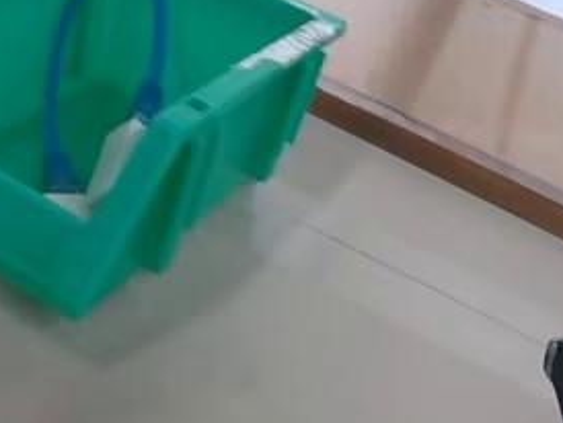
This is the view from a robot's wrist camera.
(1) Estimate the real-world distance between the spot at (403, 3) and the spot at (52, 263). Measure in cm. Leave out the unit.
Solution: 41.2
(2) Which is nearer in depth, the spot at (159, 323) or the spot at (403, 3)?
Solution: spot at (159, 323)
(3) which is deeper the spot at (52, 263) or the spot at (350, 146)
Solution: spot at (350, 146)
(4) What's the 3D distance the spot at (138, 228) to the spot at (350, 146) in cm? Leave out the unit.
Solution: 18.1
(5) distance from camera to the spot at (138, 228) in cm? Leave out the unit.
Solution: 24.7
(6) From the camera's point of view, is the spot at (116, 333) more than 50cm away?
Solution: No
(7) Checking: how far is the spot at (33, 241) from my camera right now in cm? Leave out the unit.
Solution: 23.2
